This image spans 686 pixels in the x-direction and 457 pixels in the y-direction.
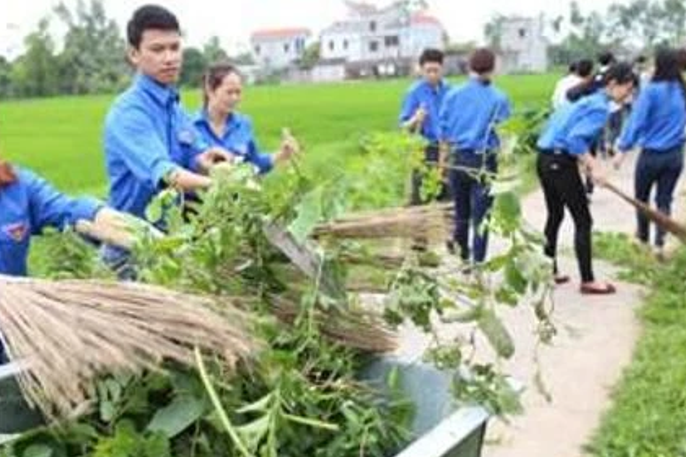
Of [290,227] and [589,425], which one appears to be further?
[589,425]

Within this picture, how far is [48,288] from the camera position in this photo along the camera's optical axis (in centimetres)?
172

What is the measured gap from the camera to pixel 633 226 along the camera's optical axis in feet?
26.4

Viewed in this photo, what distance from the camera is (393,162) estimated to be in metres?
2.02

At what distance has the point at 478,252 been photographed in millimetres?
5431

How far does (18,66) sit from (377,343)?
6047 centimetres

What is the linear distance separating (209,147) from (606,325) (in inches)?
107

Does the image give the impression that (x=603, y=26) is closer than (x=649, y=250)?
No

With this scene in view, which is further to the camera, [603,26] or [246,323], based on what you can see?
[603,26]

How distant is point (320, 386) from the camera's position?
1.84 metres

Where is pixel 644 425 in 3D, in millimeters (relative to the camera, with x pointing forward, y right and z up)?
(3477, 1156, -755)

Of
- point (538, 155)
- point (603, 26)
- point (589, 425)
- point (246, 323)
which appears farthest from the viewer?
point (603, 26)

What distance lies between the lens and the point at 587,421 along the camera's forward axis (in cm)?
385

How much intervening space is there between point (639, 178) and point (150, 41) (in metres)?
4.35

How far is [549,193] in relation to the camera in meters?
5.87

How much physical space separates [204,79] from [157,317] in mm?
2531

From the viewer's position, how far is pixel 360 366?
6.68 ft

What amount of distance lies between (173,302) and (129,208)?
1654 mm

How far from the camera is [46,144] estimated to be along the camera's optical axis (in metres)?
20.1

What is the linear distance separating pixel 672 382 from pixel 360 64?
7806 centimetres

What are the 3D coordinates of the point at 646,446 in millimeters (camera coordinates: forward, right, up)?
(3314, 1108, -798)

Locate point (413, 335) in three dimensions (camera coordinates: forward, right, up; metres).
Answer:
(3.45, 0.27, -0.41)

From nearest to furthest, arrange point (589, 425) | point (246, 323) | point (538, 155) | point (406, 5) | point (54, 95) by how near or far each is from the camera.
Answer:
point (246, 323) < point (589, 425) < point (538, 155) < point (406, 5) < point (54, 95)
